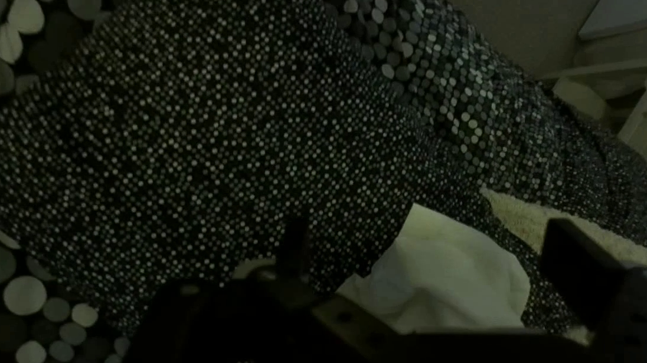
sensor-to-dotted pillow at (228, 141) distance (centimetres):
43
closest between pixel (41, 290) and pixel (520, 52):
pixel (41, 290)
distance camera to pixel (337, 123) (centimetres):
46
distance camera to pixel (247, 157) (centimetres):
43
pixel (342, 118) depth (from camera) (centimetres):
46
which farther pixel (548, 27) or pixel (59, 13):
pixel (548, 27)
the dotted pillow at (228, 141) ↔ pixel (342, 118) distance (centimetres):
12
